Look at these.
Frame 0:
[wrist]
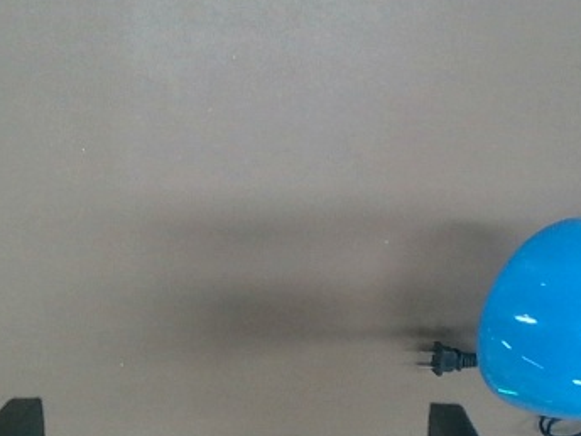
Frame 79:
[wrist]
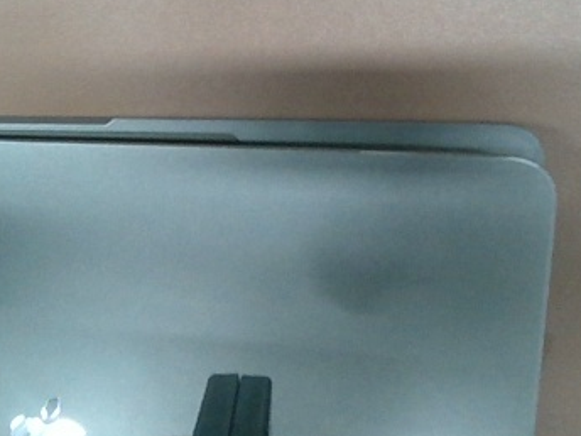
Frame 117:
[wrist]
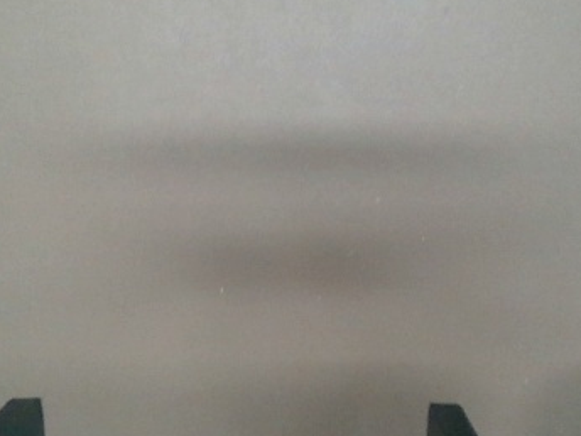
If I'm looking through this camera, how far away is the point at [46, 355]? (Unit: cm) The camera is 56.1 cm from the point at [46, 355].
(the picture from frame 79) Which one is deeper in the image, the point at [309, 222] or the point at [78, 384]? I think the point at [78, 384].
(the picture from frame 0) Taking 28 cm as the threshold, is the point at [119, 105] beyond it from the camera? yep
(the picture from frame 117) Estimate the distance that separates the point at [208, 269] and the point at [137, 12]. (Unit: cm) Roughly 21.2 cm in a straight line.
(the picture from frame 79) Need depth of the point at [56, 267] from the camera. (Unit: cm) Somewhere near 21.3 cm.
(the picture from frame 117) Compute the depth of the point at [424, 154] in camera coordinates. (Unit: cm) 51.9 cm.
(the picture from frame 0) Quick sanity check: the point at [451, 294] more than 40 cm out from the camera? yep
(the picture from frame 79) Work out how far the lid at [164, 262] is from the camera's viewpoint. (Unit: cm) It's 20.2 cm away.
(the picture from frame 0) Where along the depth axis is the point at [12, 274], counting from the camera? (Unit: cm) The point at [12, 274] sits about 56.4 cm away.
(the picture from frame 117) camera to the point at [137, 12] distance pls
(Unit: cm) The point at [137, 12] sits about 49.7 cm away.
